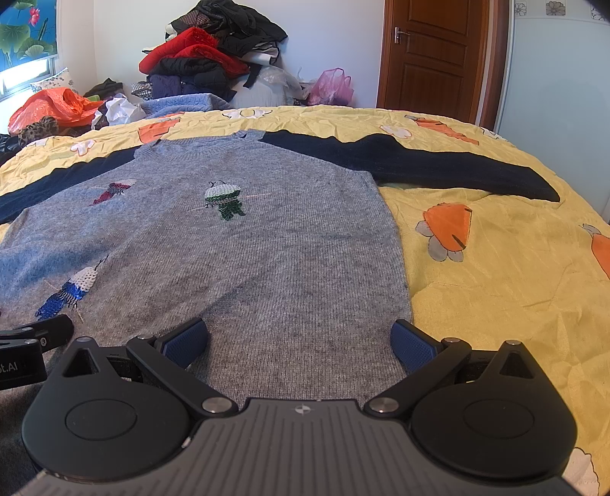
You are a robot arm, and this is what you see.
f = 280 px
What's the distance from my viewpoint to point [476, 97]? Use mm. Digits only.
1805

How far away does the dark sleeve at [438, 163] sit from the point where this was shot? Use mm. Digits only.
315

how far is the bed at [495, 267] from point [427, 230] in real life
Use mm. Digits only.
66

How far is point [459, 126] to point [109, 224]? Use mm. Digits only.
721

